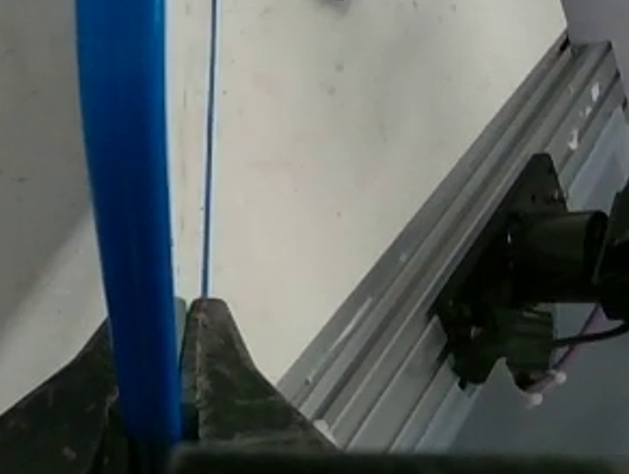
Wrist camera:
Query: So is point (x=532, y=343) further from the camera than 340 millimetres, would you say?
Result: Yes
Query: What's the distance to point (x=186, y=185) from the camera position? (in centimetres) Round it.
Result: 37 centimetres or so.
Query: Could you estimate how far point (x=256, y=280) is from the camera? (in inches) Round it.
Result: 16 inches.
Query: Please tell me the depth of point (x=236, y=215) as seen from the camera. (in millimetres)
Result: Somewhere near 399 millimetres.
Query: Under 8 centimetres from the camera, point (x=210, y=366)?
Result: No
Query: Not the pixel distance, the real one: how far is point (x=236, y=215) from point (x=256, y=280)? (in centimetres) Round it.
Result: They're about 3 centimetres apart.
